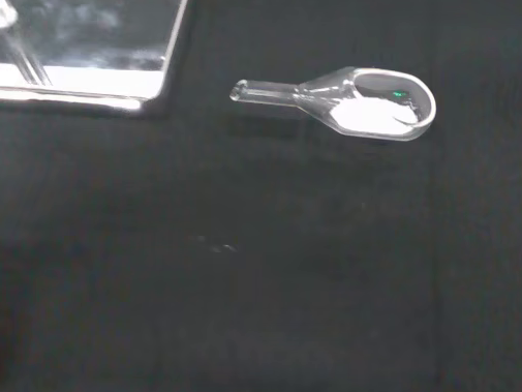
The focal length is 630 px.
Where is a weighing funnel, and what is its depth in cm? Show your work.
Position in the image: (354, 103)
Edge pixels: (232, 90), (435, 109)
Size in the image = √((435 - 232)² + (109 - 90)²) = 204 px
Actual size ≈ 11.0 cm
Depth = focal length · actual size / size in the image = 630 · 11.0 / 204 = 34.0 cm
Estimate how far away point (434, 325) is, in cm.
27.7
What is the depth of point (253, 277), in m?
0.29
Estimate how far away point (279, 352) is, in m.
0.27
